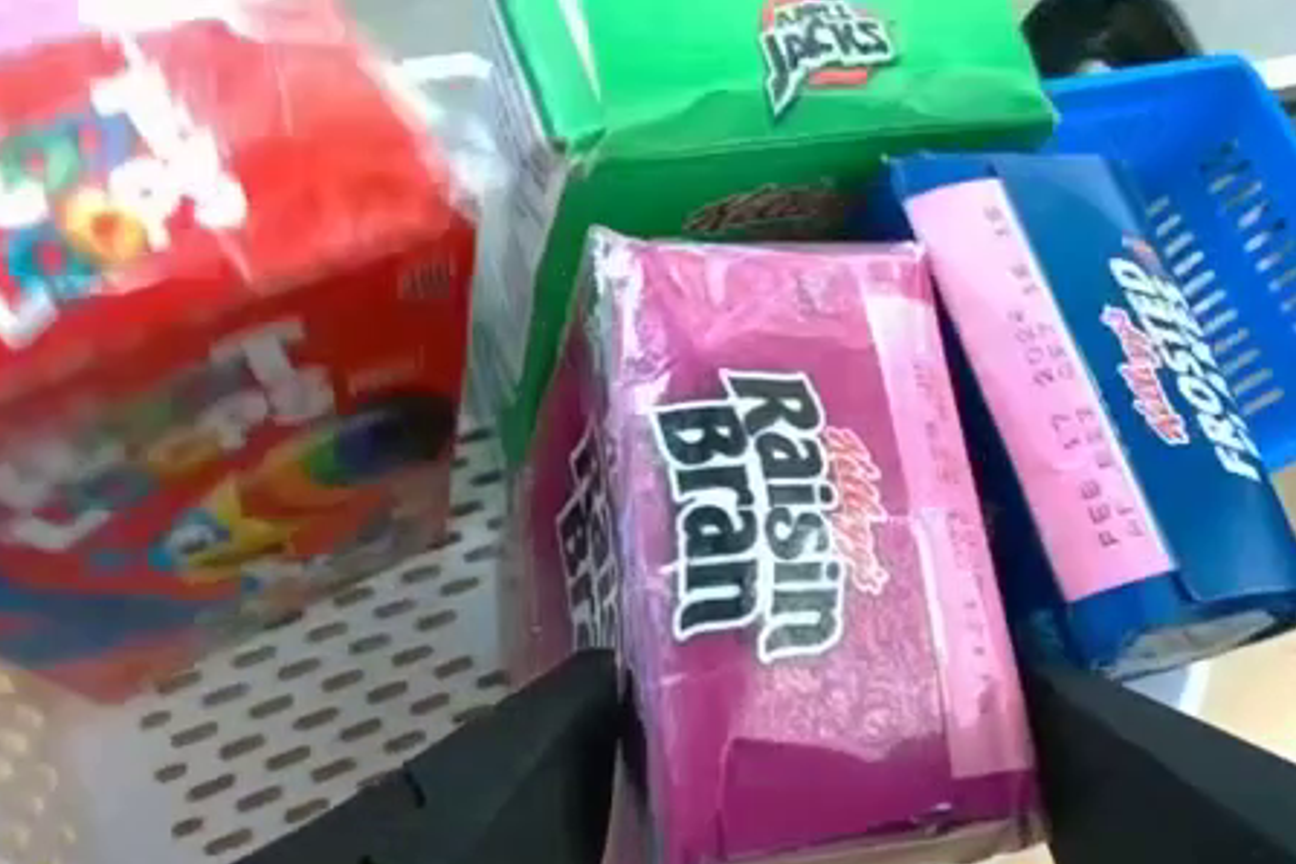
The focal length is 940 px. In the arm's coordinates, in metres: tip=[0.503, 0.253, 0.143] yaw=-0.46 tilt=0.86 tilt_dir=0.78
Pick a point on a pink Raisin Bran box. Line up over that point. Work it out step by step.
Pink Raisin Bran box: at (749, 505)
Spot straight below the gripper: (822, 692)
Gap right in the picture ≈ -0.016 m
Gap up in the picture ≈ 0.013 m
Picture right, in the arm's axes = (cos(yaw), sin(yaw)) = (cos(-0.46), sin(-0.46)) = (0.896, -0.444)
Picture up, in the arm's axes = (-sin(yaw), cos(yaw)) = (0.444, 0.896)
Move = gap right × picture right + gap up × picture up = -0.016 × (0.896, -0.444) + 0.013 × (0.444, 0.896) = (-0.009, 0.019) m
Target = tip + move = (0.503, 0.253) + (-0.009, 0.019) = (0.494, 0.272) m
Length of the move = √((-0.009)² + 0.019²) = 0.021 m
Already lined up (within 0.02 m)? 0.021 ≥ 0.02, so no
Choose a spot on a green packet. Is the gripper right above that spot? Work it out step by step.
Green packet: at (705, 117)
Spot straight below the gripper: (822, 692)
Gap right in the picture ≈ -0.022 m
Gap up in the picture ≈ 0.063 m
Picture right, in the arm's axes = (cos(yaw), sin(yaw)) = (cos(-0.46), sin(-0.46)) = (0.896, -0.444)
Picture up, in the arm's axes = (-sin(yaw), cos(yaw)) = (0.444, 0.896)
Move = gap right × picture right + gap up × picture up = -0.022 × (0.896, -0.444) + 0.063 × (0.444, 0.896) = (0.008, 0.066) m
Target = tip + move = (0.503, 0.253) + (0.008, 0.066) = (0.511, 0.319) m
Length of the move = √(0.008² + 0.066²) = 0.066 m
Lined up (within 0.02 m)? 0.066 ≥ 0.02, so no
